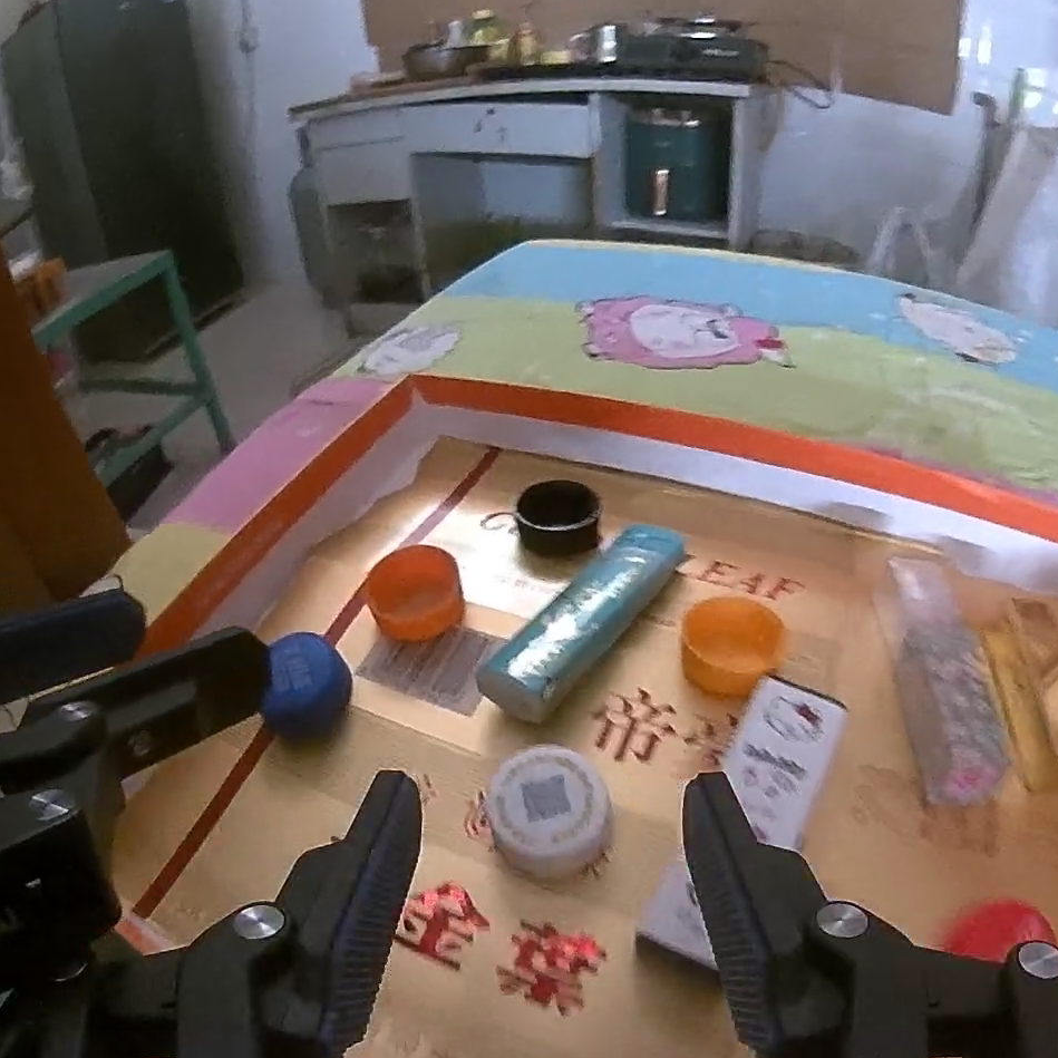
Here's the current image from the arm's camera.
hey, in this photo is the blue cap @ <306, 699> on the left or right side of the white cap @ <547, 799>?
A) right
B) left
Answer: B
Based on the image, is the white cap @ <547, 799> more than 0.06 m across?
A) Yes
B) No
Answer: B
